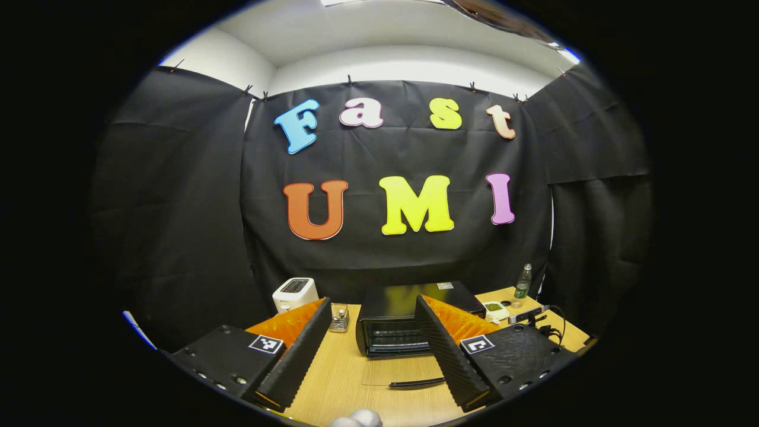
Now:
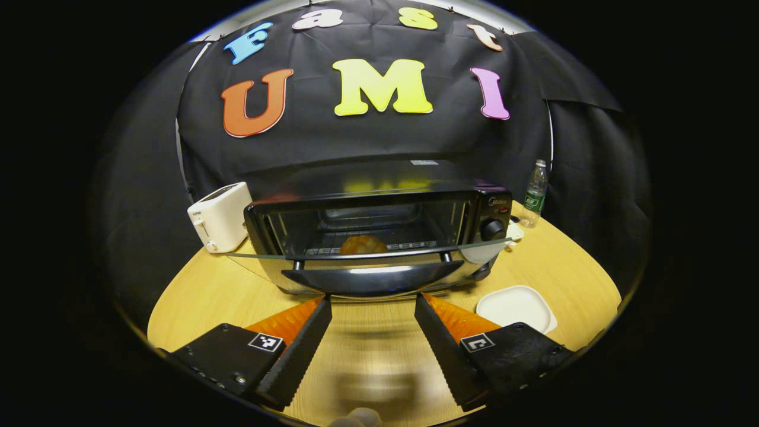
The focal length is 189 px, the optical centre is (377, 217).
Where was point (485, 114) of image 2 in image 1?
[494, 222]
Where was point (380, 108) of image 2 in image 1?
[415, 228]
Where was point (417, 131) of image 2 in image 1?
[441, 246]
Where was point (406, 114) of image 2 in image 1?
[434, 232]
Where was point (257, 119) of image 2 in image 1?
[320, 227]
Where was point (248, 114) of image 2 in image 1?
[311, 219]
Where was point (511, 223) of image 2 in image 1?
[502, 307]
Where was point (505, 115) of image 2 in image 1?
[511, 218]
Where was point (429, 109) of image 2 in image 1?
[451, 226]
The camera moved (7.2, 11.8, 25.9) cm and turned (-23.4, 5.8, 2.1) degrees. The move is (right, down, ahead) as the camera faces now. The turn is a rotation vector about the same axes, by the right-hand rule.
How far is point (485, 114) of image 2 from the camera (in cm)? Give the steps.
Same point in image 1: (494, 222)
Lens distortion: too large to triangulate
Depth ≈ 52.3 cm
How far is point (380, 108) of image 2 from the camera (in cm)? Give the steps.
Same point in image 1: (415, 228)
Lens distortion: too large to triangulate
Depth ≈ 50.7 cm
